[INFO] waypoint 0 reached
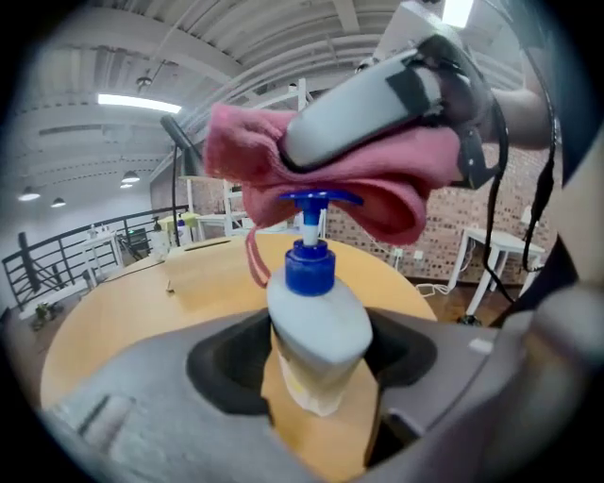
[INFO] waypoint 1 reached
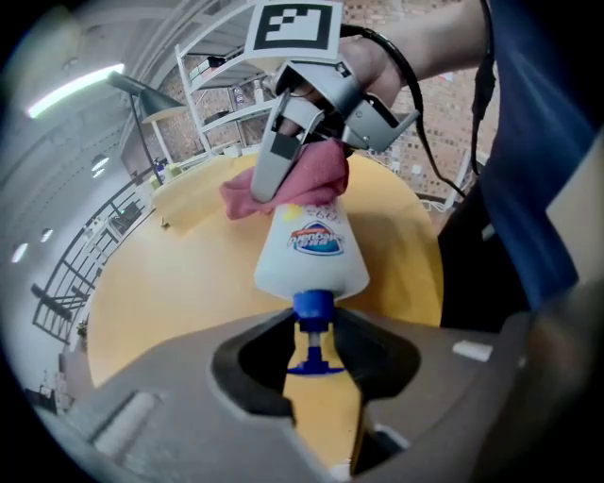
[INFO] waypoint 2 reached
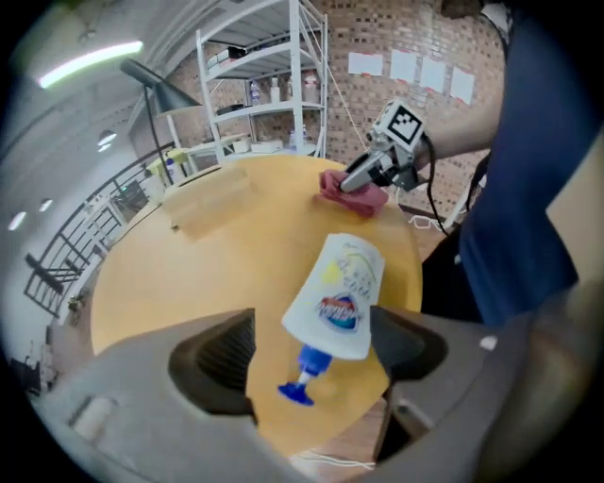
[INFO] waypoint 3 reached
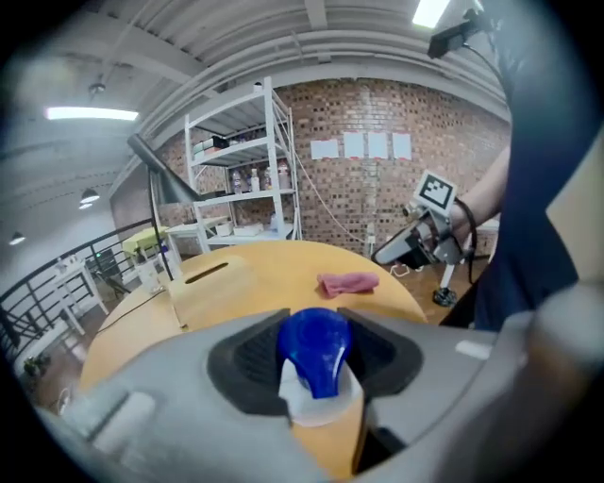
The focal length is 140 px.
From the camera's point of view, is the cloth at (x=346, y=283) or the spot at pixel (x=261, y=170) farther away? The spot at pixel (x=261, y=170).
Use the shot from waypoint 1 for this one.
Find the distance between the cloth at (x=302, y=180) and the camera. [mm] 125 mm.
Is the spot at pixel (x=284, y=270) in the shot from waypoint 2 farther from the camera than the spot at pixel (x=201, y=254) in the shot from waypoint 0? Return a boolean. False
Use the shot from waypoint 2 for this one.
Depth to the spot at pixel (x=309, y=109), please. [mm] 1142 mm.
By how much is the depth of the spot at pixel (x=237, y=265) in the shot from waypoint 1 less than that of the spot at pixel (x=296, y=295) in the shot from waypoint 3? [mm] 187 mm.
